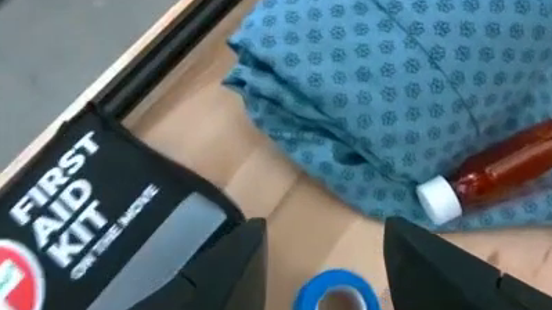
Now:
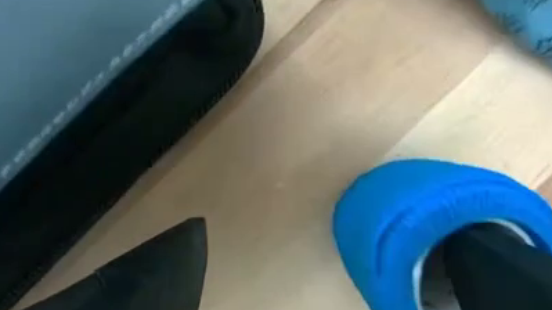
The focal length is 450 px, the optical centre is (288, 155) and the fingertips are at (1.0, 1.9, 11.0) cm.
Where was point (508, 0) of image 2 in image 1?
[350, 198]
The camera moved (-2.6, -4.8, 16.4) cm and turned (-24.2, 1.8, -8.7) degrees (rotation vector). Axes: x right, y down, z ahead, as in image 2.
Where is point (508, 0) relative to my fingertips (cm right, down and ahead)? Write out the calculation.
Match in image 1: (350, 198)
Lens distortion: small
Corrected for the turn = (350, 198) rotated by (24.2, -1.8, 8.7) degrees = (346, 12)
Parallax in x = 346 - 508 = -162 px
Pixels from centre = 346 - 288 = 58 px
Depth = (focal length * move right - pixels from centre * move ahead) / parallax = (450 * (-2.6) - 58 * 16.4) / (-162) = (-1170 - 951.2) / (-162) = -2121.2 / (-162) = 13.1 cm
Right of the camera = (x - centre x) * depth / focal length = (508 - 288) * 13.1 / 450 = 6.4 cm
Down from the camera = (y - centre y) * depth / focal length = (0 - 155) * 13.1 / 450 = -4.5 cm
Offset = (right, down, depth) - fingertips = (6.4, -4.5, 13.1) - (1.0, 1.9, 11.0) = (5.4, -6.4, 2.1) cm
Between the fingers? no
